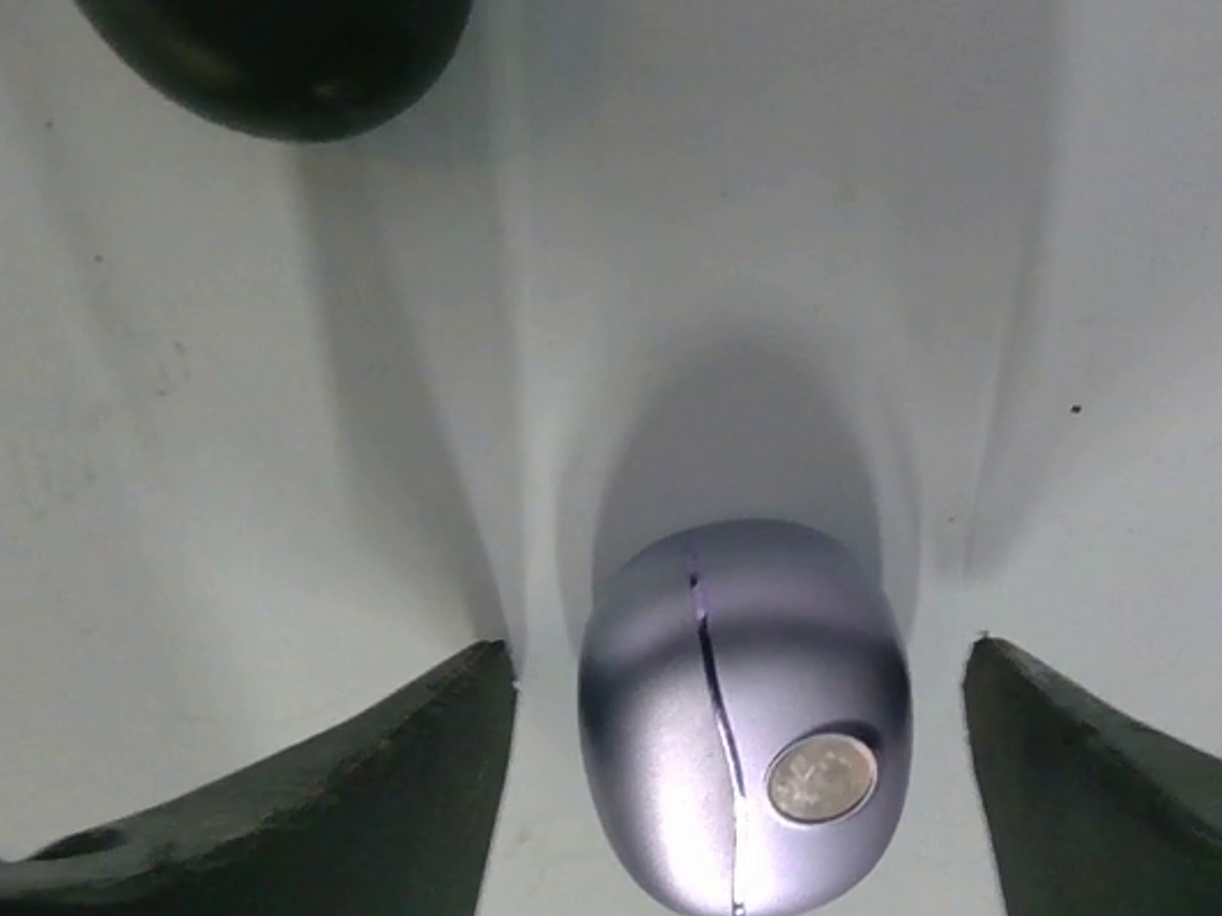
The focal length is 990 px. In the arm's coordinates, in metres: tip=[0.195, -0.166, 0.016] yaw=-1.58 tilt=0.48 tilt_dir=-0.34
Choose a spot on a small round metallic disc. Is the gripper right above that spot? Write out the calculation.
Small round metallic disc: at (822, 774)
Spot straight below the gripper: (736, 661)
Offset right in the image ≈ 0.008 m
Offset up in the image ≈ -0.007 m
Image right, in the arm's axes = (cos(yaw), sin(yaw)) = (cos(-1.58), sin(-1.58)) = (-0.009, -1.000)
Image up, in the arm's axes = (-sin(yaw), cos(yaw)) = (1.000, -0.009)
Move = offset right * image right + offset up * image up = 0.008 * (-0.009, -1.000) + (-0.007) * (1.000, -0.009) = (-0.007, -0.008) m
Goal = tip + move = (0.195, -0.166) + (-0.007, -0.008) = (0.188, -0.174) m
Distance to move = sqrt((-0.007)^2 + (-0.008)^2) = 0.011 m
Lined up (within 0.02 m)? 0.011 < 0.02, so yes
